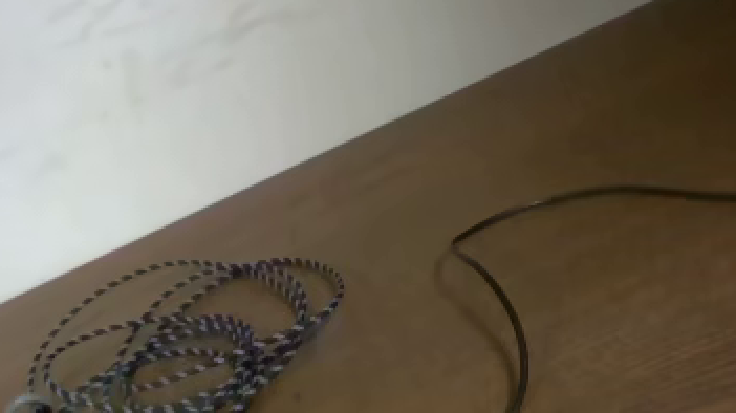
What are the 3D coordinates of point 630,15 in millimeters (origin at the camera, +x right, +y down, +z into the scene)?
(237, -174, 667)

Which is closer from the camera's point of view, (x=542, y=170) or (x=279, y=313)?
(x=279, y=313)

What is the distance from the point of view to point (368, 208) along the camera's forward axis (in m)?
0.518

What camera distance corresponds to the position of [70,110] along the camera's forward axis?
0.554 meters

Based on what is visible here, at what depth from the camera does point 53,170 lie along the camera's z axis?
0.569 meters

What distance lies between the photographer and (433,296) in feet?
1.316

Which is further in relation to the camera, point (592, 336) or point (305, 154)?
point (305, 154)

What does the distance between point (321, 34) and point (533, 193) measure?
0.801 ft

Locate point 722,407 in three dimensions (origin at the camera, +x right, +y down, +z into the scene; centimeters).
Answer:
(13.9, 8.0, 28.5)

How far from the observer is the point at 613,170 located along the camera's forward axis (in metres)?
0.455

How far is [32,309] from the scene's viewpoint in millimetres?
560

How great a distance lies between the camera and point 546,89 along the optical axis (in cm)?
59.4

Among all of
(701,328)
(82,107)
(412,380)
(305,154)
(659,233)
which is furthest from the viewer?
(305,154)

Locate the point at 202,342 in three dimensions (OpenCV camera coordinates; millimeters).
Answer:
(-109, 90, 435)

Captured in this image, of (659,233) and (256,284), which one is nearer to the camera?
(659,233)

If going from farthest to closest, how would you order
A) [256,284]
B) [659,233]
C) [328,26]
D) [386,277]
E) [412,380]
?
1. [328,26]
2. [256,284]
3. [386,277]
4. [659,233]
5. [412,380]

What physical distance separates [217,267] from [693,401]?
333 millimetres

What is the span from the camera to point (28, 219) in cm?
57.8

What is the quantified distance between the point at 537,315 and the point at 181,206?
1.210 feet

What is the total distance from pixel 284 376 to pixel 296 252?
0.132 m

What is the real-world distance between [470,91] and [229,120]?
0.725 feet

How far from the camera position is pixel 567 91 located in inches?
22.67
